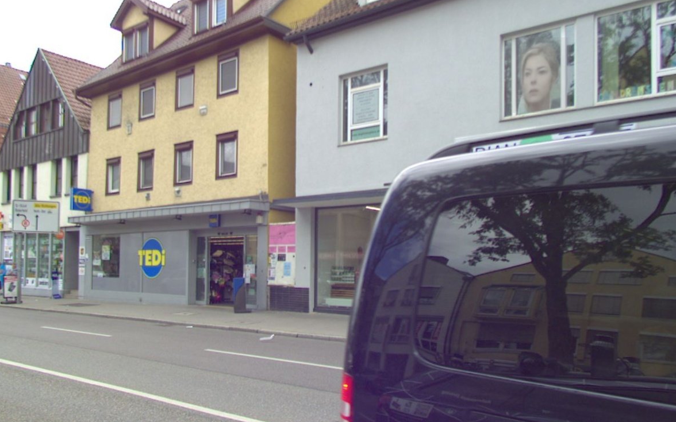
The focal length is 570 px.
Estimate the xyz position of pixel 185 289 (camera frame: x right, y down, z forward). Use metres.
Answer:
(-5.36, 2.65, 19.56)

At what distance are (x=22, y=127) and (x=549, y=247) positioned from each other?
31646 millimetres

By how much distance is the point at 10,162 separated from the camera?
2801cm

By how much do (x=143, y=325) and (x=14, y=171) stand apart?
17984 millimetres

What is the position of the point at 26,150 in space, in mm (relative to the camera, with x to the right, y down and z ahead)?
(-15297, -2944, 26896)

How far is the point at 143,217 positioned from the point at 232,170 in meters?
3.97

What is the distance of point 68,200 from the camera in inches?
965

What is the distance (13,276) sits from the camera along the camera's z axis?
24776 mm

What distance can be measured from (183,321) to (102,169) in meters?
11.1

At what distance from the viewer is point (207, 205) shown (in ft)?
58.7

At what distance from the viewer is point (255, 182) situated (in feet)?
59.2

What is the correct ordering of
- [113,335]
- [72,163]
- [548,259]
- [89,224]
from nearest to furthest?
1. [548,259]
2. [113,335]
3. [89,224]
4. [72,163]

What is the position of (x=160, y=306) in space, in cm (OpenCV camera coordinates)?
(-618, 324, 1926)

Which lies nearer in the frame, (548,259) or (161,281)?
(548,259)

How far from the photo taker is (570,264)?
1719 mm

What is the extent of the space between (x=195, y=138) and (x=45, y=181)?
10481mm

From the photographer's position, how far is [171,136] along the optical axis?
20732mm

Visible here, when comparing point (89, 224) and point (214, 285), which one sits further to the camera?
point (89, 224)

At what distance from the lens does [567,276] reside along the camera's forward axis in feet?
5.15

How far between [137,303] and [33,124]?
478 inches

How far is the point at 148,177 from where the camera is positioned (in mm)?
21509

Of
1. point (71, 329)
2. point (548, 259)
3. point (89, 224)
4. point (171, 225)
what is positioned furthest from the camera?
point (89, 224)
